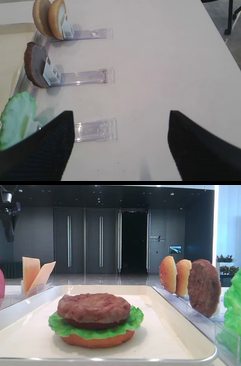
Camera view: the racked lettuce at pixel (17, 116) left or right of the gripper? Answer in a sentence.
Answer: Relative to my fingers, the racked lettuce at pixel (17, 116) is on my left.
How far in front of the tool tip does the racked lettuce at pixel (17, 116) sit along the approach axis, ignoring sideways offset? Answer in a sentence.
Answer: The gripper's remaining advance to be level with the racked lettuce at pixel (17, 116) is 12.4 cm.
